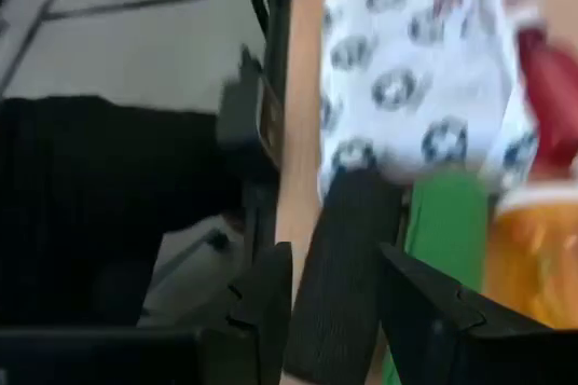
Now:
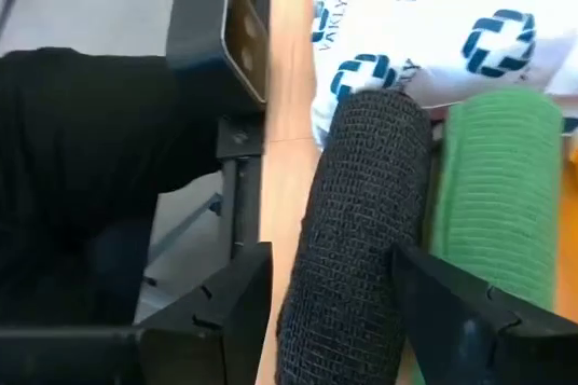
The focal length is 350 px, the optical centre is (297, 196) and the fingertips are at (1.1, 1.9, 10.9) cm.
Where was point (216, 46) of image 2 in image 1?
[253, 132]
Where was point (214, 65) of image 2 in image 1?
[249, 144]
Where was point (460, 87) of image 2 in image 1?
[420, 166]
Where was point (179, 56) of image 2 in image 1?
[226, 140]
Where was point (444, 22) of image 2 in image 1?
[409, 123]
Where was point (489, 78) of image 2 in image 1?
[439, 164]
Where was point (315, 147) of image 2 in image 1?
[317, 203]
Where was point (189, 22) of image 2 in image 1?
[234, 114]
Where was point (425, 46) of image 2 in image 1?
[397, 138]
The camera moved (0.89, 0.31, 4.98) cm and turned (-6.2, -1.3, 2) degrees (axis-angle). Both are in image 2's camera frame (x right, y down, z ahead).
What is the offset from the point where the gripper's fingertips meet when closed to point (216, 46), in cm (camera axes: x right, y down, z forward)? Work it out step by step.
Same point in image 1: (253, 132)
Lens distortion: small
With the camera's turn undone = (253, 132) rotated by (6.2, 1.3, -2) degrees = (257, 94)
Parallax in y = 94 - 46 = 48 px
Pixels from centre = 94 - 196 = -102 px
Depth = (focal length · move down - pixels from centre · move ahead) / parallax = (350 · 0.31 - (-102) · 4.98) / 48 = (108.5 - (-507.96)) / 48 = 616.46 / 48 = 12.8 cm
Right of the camera = (x - centre x) · depth / focal length = (216 - 297) · 12.8 / 350 = -3.0 cm
Down from the camera = (y - centre y) · depth / focal length = (46 - 196) · 12.8 / 350 = -5.5 cm
From the fingertips = (right, down, depth) - fingertips = (-3.0, -5.5, 12.8) - (1.1, 1.9, 10.9) = (-4.1, -7.4, 1.9) cm
If I closed now, would that point be between the fingertips? no
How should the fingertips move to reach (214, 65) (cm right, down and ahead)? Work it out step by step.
Same point in image 1: (249, 144)
Lens distortion: small
With the camera's turn undone = (249, 144) rotated by (6.2, 1.3, -2) degrees = (254, 106)
Parallax in y = 106 - 65 = 41 px
Pixels from centre = 106 - 196 = -90 px
Depth = (focal length · move down - pixels from centre · move ahead) / parallax = (350 · 0.31 - (-90) · 4.98) / 41 = (108.5 - (-448.2)) / 41 = 556.7 / 41 = 13.6 cm
Right of the camera = (x - centre x) · depth / focal length = (214 - 297) · 13.6 / 350 = -3.2 cm
Down from the camera = (y - centre y) · depth / focal length = (65 - 196) · 13.6 / 350 = -5.1 cm
From the fingertips = (right, down, depth) - fingertips = (-3.2, -5.1, 13.6) - (1.1, 1.9, 10.9) = (-4.3, -7.0, 2.7) cm
If I closed now, would that point be between the fingertips? no
